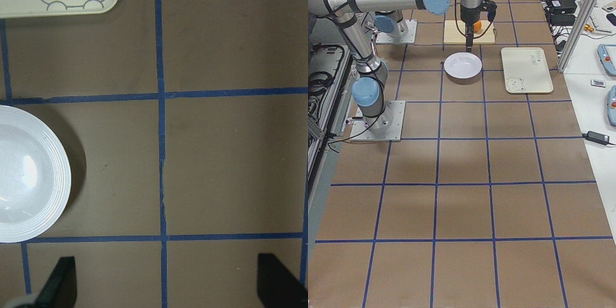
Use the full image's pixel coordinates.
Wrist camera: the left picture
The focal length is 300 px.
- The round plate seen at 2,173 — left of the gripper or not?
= yes
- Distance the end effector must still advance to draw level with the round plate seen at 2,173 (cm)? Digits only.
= 33.4
